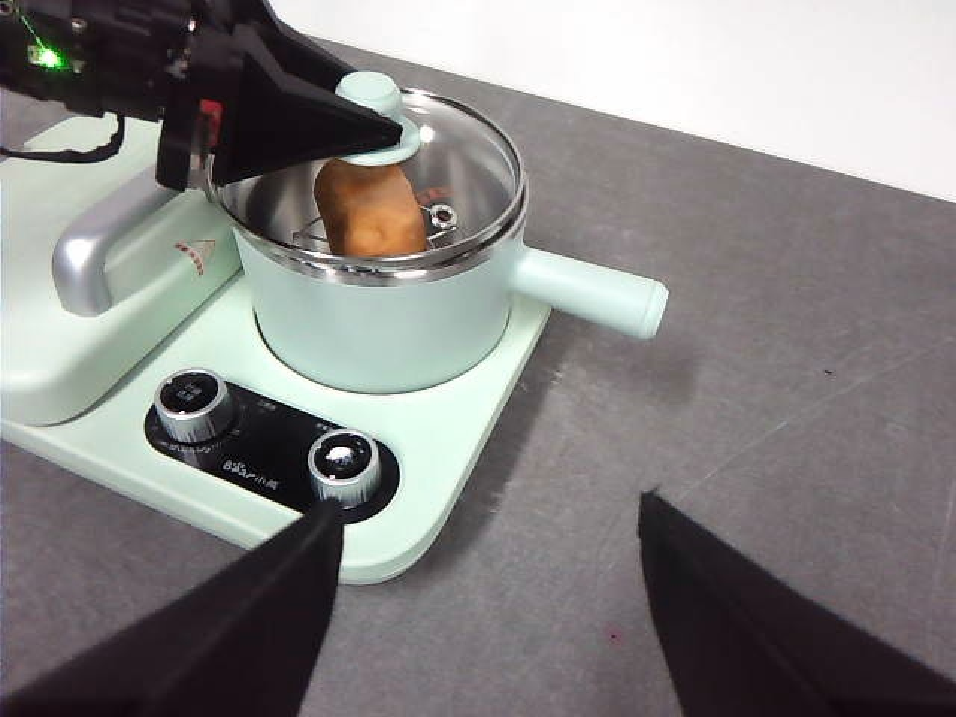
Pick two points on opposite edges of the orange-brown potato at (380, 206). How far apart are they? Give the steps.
Actual span ≈ 5.6 cm
Edge pixels: (318, 210), (419, 205)
Span in the image = √((419 − 318)² + (210 − 205)²) = 101 px
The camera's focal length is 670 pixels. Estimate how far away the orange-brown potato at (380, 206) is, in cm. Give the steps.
Depth = focal length × actual span ÷ span in the image = 670 × 5.6 ÷ 101 = 37.1 cm
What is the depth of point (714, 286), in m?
0.55
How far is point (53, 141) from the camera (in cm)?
46.5
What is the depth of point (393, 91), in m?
0.33
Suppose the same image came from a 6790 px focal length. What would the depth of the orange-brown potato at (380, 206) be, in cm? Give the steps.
Depth = focal length × actual span ÷ span in the image = 6790 × 5.6 ÷ 101 = 376.5 cm
